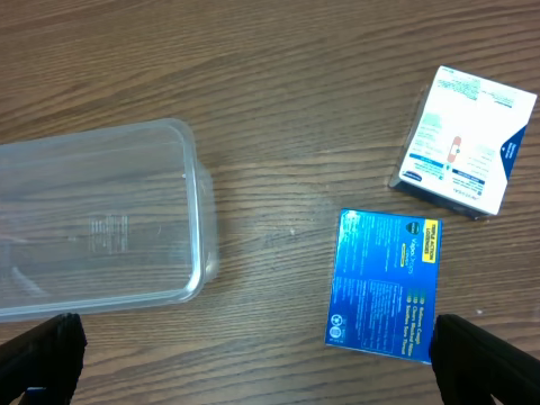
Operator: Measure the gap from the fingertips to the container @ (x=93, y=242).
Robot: The Euclidean distance from the gripper fingertips to the container @ (x=93, y=242) is 315 millimetres.
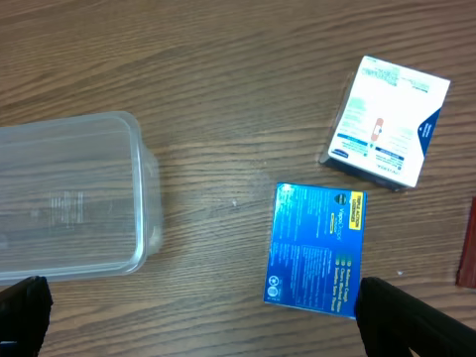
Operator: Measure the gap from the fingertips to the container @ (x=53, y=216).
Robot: The Euclidean distance from the gripper fingertips to the container @ (x=53, y=216) is 320 millimetres.
